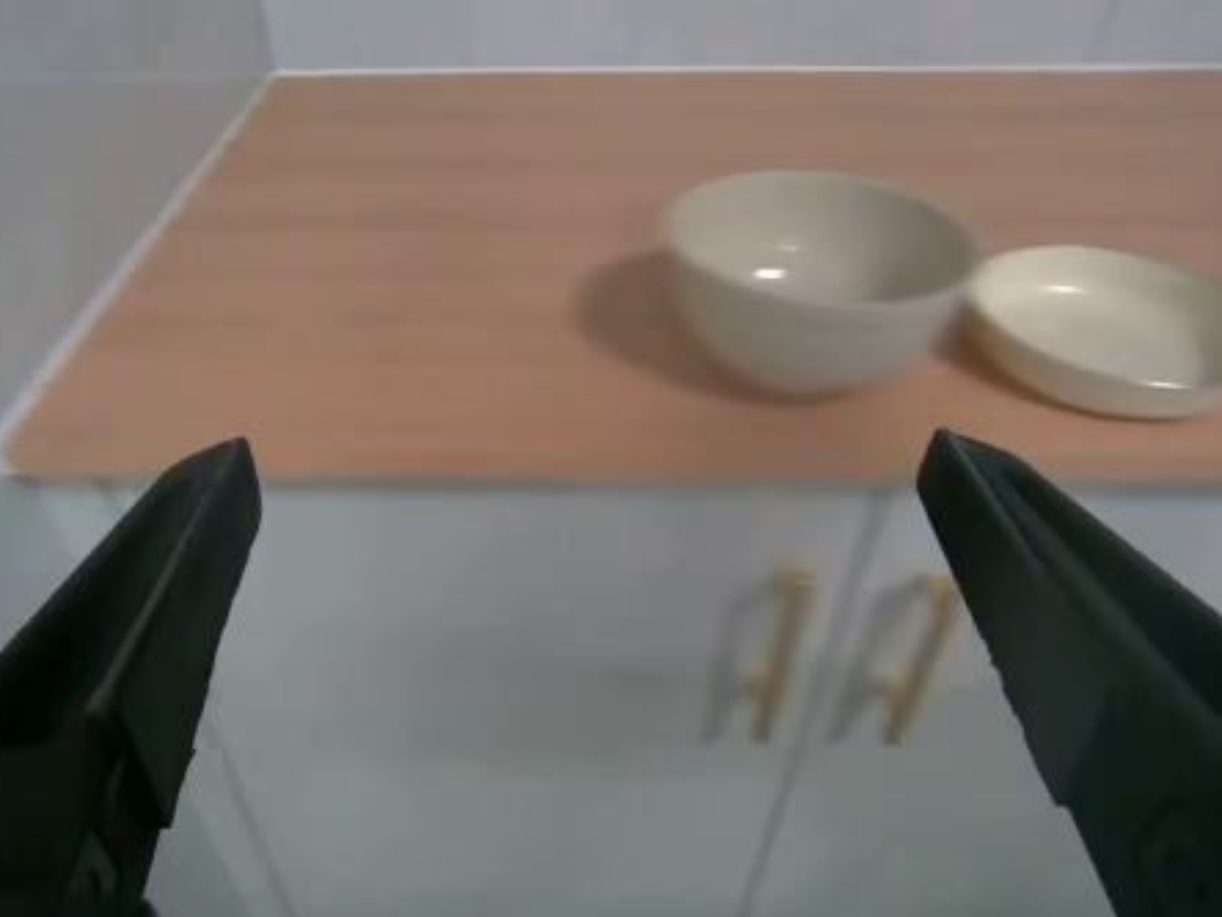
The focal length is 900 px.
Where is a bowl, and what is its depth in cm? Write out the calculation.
Position in the image: (813, 271)
Edges: (672, 283), (967, 283)
Apparent size = 967 - 672 = 295 px
Physical size ≈ 14.3 cm
Distance from the camera = focal length · physical size / apparent size = 900 · 14.3 / 295 = 43.6 cm
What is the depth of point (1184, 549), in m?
0.453
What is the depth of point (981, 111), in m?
0.750
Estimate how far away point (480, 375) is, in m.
0.431
